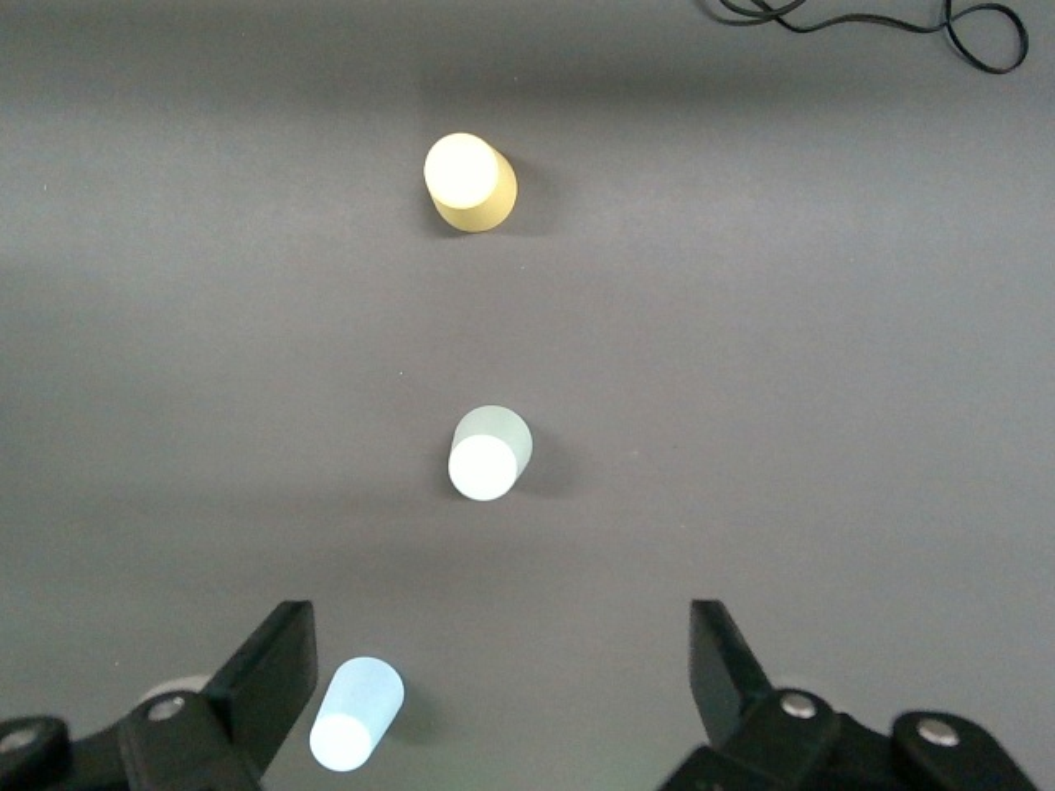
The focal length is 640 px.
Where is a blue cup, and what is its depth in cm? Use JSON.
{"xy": [355, 716], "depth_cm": 57.8}
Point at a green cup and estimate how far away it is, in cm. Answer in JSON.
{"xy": [488, 454], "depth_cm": 51.7}
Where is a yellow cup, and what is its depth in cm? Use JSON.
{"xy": [467, 180], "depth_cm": 48.8}
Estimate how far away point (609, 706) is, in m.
0.649
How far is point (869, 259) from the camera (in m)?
0.571
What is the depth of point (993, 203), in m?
0.559
